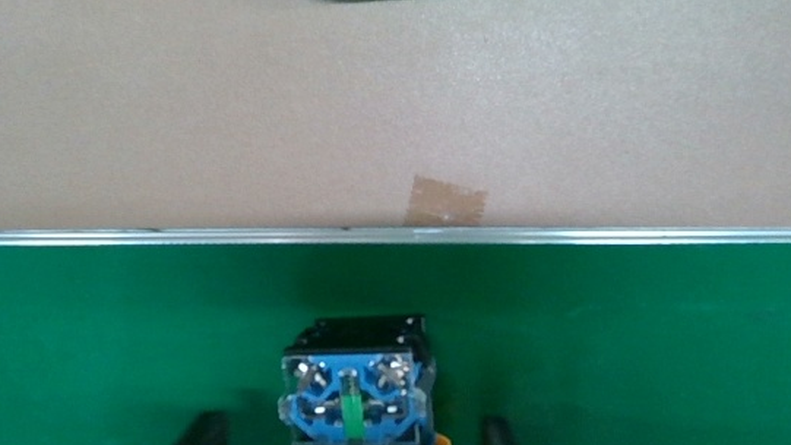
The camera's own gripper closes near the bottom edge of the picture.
How far vertically does the yellow-capped black push-button at (354, 431) sit from the gripper's forward line, in the gripper's own frame? Reply in plain English.
=> To bring the jaws onto the yellow-capped black push-button at (354, 431) vertically in the wrist view, the gripper should travel 1.7 centimetres up.
How far is the yellow-capped black push-button at (354, 431) from me, looking through this camera? Reply in plain English.
=> The scene depth at the yellow-capped black push-button at (354, 431) is 13.2 centimetres.
